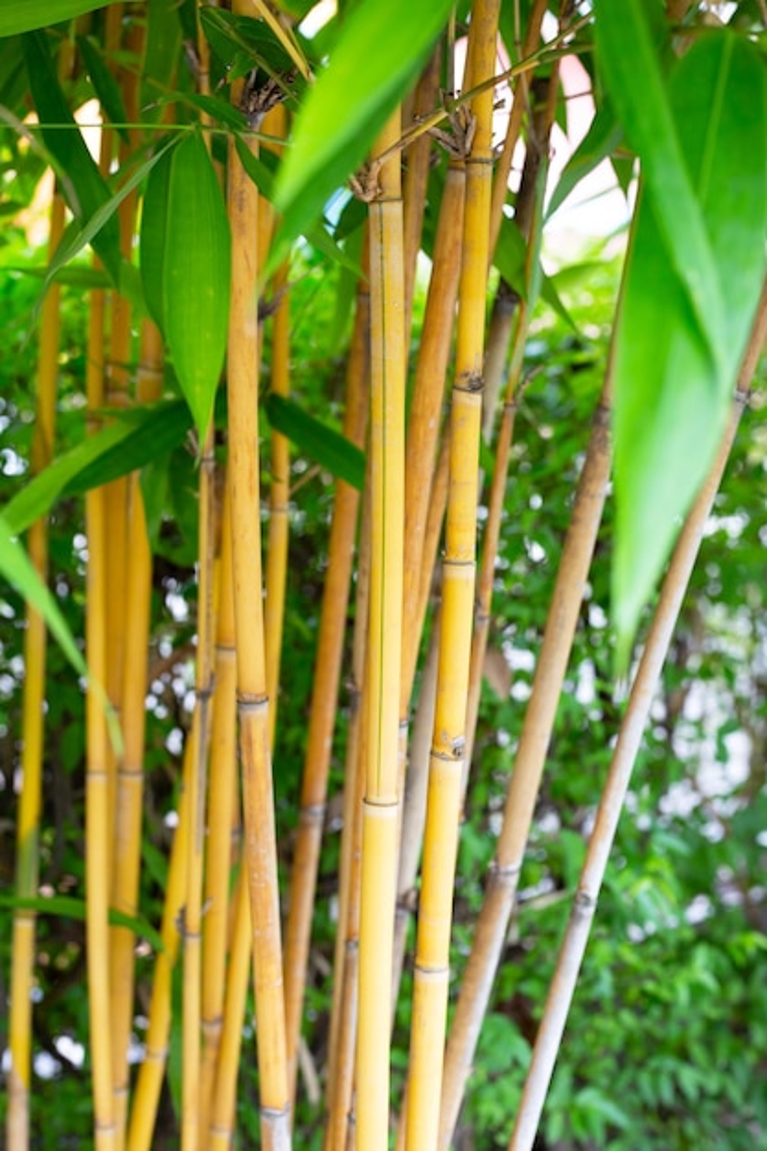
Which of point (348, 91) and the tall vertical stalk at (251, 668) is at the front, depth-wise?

point (348, 91)

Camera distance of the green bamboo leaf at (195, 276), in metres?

1.273

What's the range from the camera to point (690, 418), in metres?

0.934

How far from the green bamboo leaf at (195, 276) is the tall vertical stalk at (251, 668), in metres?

0.289

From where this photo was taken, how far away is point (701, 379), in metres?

0.945

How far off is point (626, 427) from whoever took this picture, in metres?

0.935

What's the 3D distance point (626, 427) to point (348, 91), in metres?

0.214

